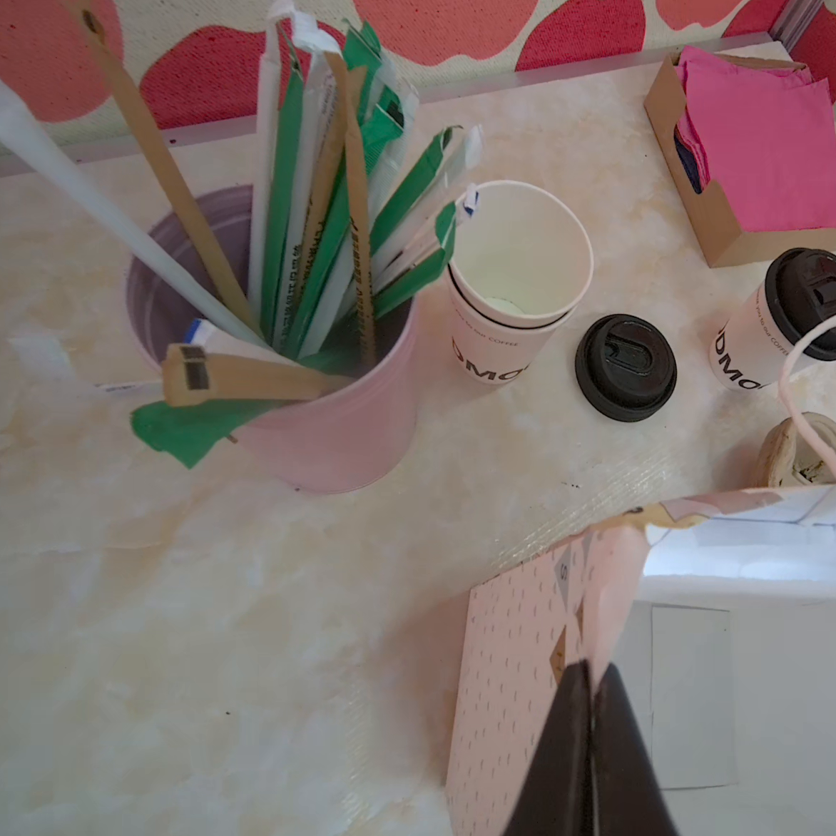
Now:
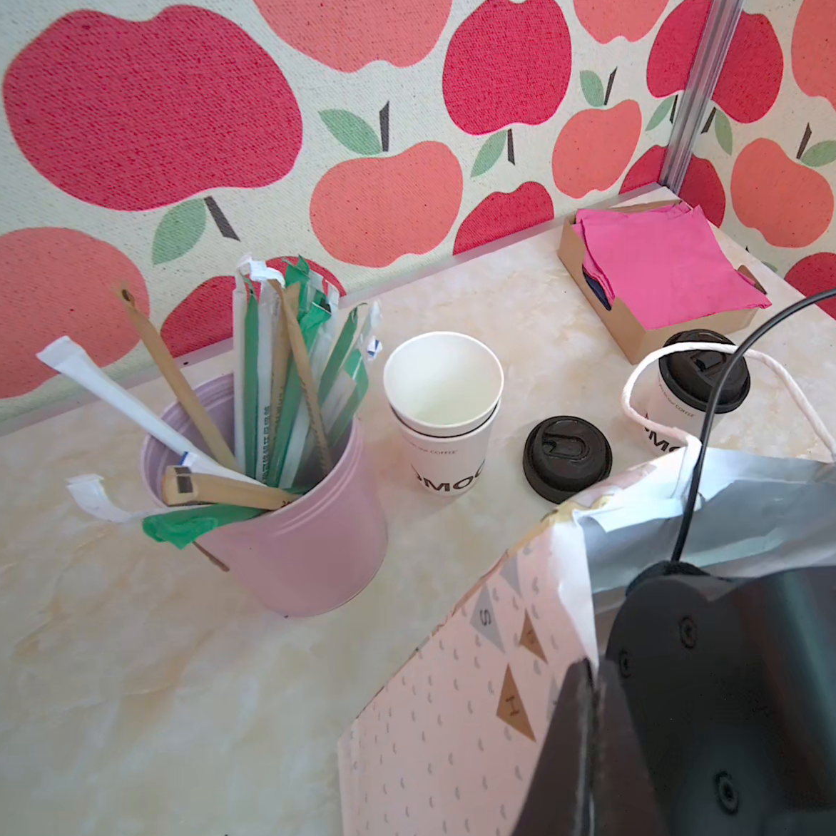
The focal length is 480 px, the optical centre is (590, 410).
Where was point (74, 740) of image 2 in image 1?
[50, 587]
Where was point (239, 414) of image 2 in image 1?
[257, 245]
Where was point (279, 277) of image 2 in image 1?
[338, 52]
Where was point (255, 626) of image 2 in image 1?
[261, 494]
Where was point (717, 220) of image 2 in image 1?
[832, 102]
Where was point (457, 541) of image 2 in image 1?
[494, 438]
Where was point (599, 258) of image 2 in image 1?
[697, 121]
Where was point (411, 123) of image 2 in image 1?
out of view
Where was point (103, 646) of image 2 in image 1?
[79, 486]
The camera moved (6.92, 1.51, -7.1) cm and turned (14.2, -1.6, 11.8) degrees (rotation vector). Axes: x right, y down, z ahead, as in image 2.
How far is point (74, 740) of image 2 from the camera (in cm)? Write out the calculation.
In image 1: (50, 587)
Lens distortion: small, but non-square pixels can throw off triangulation
Depth ≈ 30.4 cm
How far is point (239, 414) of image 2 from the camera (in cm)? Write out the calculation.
In image 1: (257, 245)
Lens distortion: small, but non-square pixels can throw off triangulation
Depth ≈ 29.8 cm
